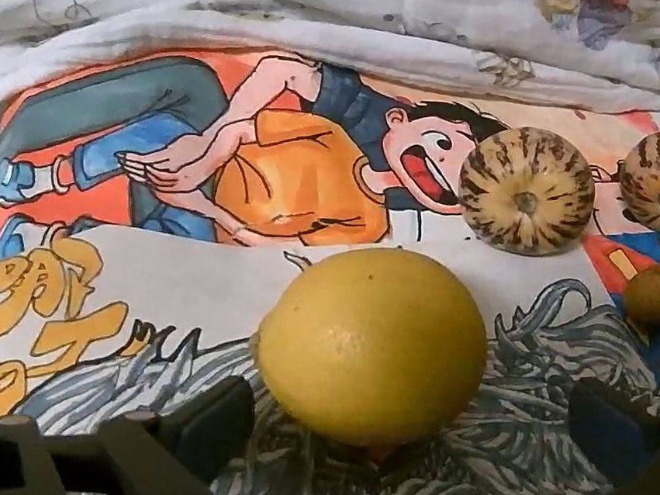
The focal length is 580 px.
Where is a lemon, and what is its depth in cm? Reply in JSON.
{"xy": [372, 345], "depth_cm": 14.0}
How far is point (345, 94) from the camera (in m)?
0.263
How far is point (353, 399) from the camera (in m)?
0.139
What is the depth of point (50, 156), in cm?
19.6
